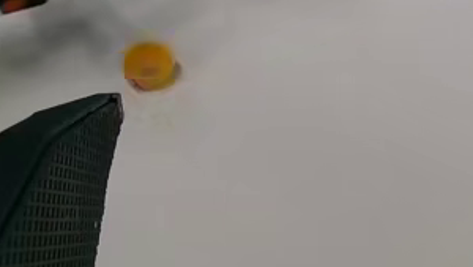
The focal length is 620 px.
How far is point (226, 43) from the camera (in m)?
0.37
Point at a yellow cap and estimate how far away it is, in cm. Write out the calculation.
Location: (152, 68)
Edges: (123, 67), (177, 67)
Apparent span = 177 - 123 = 54 px
True span: about 3.0 cm
Depth = focal length * true span / apparent span = 620 * 3.0 / 54 = 34.4 cm
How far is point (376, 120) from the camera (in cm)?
30.9
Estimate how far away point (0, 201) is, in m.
0.07
